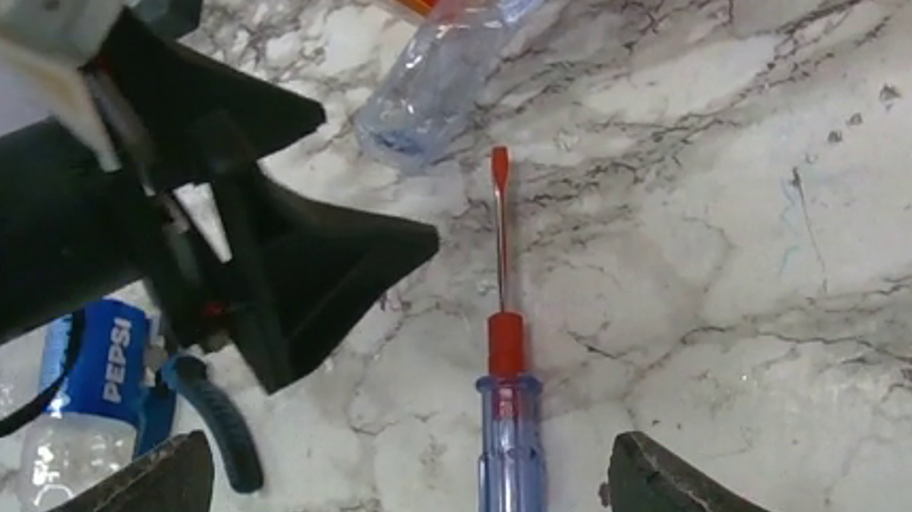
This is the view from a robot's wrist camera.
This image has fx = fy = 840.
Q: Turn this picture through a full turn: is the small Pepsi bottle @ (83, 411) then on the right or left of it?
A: Left
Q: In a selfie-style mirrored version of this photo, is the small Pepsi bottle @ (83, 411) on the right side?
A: Yes
